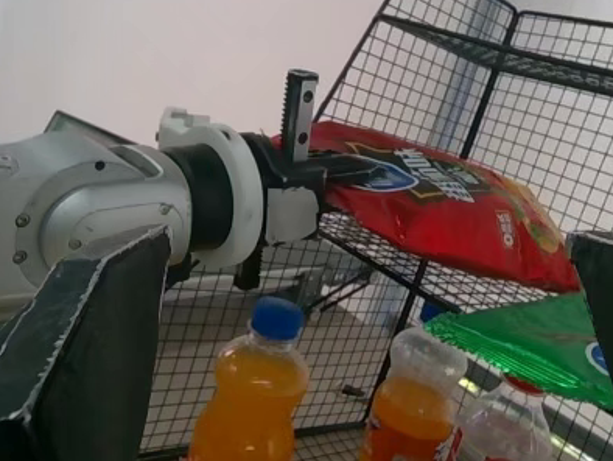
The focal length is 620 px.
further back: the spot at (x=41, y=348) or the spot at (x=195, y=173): spot at (x=195, y=173)
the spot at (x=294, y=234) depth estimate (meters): 0.301
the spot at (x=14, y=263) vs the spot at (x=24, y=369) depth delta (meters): 0.157
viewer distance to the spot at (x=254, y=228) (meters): 0.278
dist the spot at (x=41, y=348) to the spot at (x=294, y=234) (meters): 0.237
